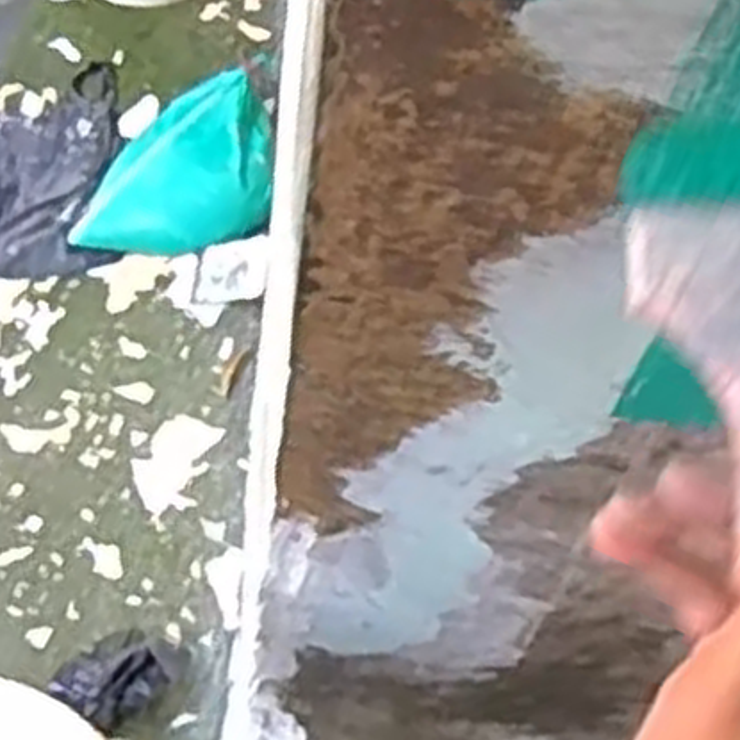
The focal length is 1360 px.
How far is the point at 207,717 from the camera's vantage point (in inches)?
56.24

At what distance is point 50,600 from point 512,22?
1.210m

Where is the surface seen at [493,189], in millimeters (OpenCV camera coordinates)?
(44, -64, 480)

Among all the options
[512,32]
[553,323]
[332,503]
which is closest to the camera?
[512,32]

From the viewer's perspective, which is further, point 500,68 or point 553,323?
point 553,323

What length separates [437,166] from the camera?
0.468 m

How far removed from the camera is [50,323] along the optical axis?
1.649m

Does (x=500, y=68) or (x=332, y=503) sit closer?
(x=500, y=68)

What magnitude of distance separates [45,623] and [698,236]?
46.31 inches

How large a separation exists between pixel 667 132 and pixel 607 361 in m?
0.168

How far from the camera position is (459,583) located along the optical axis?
85.3 cm

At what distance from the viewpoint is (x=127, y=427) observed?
1595mm

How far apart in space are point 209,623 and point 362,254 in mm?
1028

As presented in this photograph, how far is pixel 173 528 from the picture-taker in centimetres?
153.4

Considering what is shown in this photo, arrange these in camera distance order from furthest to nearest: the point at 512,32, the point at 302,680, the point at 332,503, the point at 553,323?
the point at 302,680, the point at 332,503, the point at 553,323, the point at 512,32

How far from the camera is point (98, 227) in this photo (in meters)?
1.683

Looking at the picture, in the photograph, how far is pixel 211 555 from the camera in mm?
1514

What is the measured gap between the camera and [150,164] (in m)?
1.680

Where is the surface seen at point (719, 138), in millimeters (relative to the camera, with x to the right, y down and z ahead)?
(114, -76, 444)

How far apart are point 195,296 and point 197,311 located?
23 mm

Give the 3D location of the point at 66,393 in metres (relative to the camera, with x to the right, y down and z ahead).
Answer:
(-0.359, 0.027, 1.605)

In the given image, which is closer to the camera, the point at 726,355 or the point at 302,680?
the point at 726,355

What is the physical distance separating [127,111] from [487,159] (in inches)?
56.56
